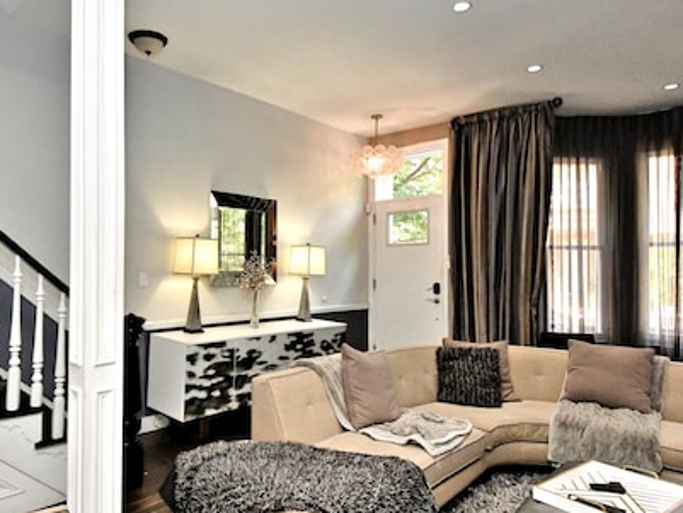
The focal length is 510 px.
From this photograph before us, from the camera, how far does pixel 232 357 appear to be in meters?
3.54

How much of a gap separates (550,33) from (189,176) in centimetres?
271

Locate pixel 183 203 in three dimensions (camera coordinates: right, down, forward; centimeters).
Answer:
(-125, -41, 386)

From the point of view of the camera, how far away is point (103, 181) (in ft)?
5.42

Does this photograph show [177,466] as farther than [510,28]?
No

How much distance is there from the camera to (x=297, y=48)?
341 cm

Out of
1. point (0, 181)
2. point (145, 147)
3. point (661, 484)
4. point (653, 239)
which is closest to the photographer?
point (661, 484)

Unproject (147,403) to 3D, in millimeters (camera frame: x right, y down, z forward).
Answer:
(-1419, 1062, 3579)

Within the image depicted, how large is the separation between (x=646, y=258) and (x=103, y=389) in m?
4.76

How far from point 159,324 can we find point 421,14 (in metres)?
2.74

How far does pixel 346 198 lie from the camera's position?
17.9 feet

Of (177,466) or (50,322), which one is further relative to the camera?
(50,322)

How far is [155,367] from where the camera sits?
3516 mm

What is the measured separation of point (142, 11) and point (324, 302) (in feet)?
10.4

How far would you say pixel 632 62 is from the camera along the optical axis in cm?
375

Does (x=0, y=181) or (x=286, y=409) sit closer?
(x=286, y=409)

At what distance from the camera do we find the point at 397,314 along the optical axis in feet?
17.9

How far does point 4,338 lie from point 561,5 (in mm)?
3765

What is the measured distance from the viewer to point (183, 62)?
11.8 feet

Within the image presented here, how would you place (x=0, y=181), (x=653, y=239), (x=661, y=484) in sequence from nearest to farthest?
(x=661, y=484)
(x=0, y=181)
(x=653, y=239)

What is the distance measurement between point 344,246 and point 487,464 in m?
2.94

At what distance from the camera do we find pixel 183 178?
3.86 metres

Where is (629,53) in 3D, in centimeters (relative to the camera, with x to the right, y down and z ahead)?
(195, -139, 360)
